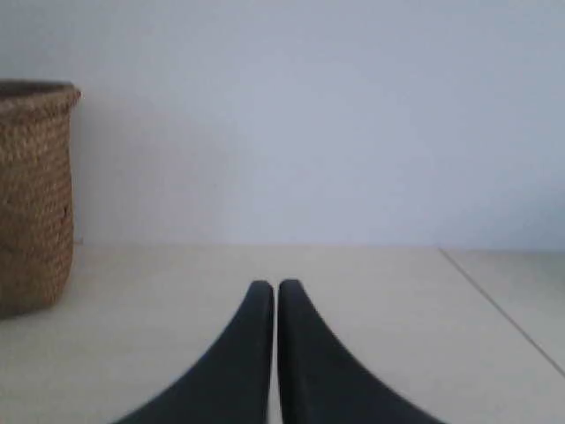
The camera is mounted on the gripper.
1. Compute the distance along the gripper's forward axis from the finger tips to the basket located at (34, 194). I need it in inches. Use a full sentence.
The forward distance from the fingertips along the approach axis to the basket located at (34, 194) is 13.5 in.
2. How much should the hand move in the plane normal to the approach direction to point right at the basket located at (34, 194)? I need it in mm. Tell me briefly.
It's 260 mm left and 95 mm down.
